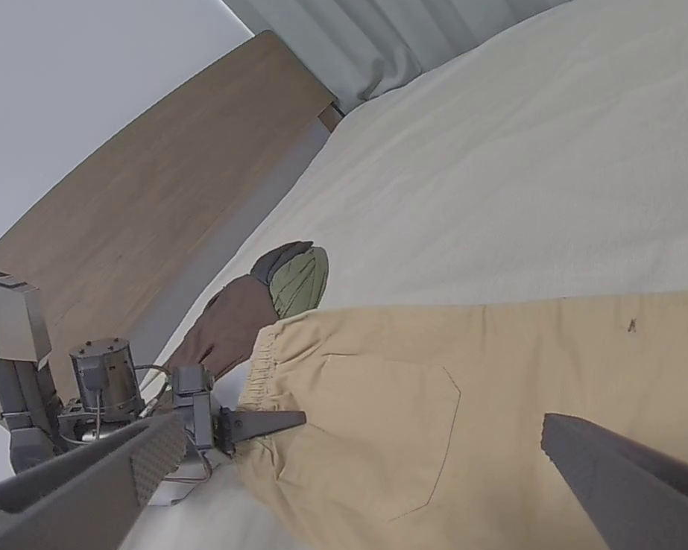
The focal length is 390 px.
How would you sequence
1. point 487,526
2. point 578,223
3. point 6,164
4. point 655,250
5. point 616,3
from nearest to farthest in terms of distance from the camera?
point 487,526, point 655,250, point 578,223, point 616,3, point 6,164

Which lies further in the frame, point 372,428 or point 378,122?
point 378,122

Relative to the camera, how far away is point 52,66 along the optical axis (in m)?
0.881

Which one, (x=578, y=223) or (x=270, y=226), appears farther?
(x=270, y=226)

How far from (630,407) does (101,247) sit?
42.50 inches

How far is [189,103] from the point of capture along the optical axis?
1.093m

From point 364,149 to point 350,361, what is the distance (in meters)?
0.725

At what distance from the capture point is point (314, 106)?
4.531ft

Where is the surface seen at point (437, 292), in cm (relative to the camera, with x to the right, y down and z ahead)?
(10.2, 2.0, 41.6)

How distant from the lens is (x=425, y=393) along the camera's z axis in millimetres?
300

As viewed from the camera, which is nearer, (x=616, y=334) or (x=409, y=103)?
(x=616, y=334)

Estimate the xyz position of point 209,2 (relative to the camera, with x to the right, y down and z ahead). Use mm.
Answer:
(-535, -1028, 1221)

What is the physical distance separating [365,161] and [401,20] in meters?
0.601

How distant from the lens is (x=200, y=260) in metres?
1.070

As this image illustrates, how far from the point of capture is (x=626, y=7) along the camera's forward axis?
53.8 cm

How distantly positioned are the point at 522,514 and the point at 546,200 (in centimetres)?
31.5

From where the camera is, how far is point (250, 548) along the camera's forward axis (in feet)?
1.107

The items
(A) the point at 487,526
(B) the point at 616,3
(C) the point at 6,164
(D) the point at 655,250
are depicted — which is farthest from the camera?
(C) the point at 6,164

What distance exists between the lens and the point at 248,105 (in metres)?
1.216

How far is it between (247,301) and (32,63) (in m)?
1.012

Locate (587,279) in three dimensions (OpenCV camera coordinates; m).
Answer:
(0.202, 0.008, 0.287)

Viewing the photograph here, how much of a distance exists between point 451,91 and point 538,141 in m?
0.484

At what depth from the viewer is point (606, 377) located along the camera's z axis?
205 millimetres
